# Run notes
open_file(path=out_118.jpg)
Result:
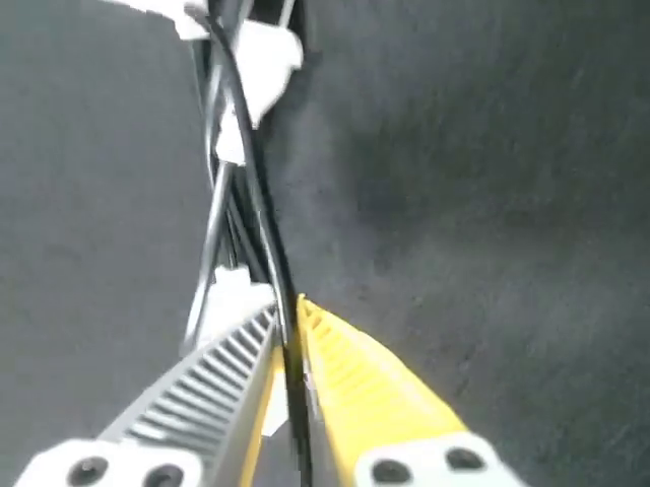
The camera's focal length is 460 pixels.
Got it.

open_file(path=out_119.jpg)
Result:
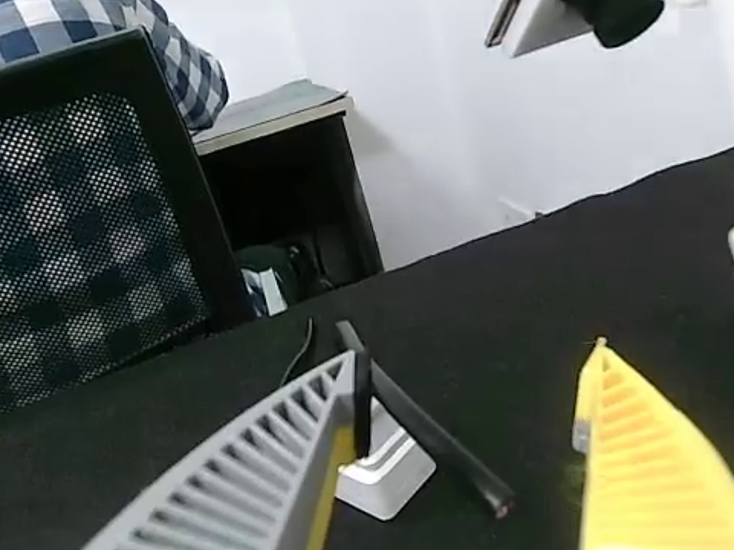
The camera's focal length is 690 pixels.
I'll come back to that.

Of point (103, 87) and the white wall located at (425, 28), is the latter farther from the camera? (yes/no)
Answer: Yes.
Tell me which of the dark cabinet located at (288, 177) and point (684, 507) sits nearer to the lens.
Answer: The nearer one is point (684, 507).
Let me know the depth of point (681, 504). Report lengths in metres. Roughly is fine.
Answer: The depth is 0.09m.
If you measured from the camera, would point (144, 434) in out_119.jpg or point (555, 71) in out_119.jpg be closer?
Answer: I'd say point (144, 434) in out_119.jpg.
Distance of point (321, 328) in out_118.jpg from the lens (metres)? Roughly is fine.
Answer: Its depth is about 0.12m.
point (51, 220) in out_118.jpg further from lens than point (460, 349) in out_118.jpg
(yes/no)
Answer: Yes.
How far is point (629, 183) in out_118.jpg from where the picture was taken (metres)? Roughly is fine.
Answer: Estimated at 0.12m.
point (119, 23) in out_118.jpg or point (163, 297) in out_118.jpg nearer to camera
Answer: Point (119, 23) in out_118.jpg is nearer the lens.
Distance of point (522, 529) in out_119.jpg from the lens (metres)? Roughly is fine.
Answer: It's 0.22m away.
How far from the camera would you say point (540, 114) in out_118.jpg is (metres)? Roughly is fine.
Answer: Roughly 0.12m.
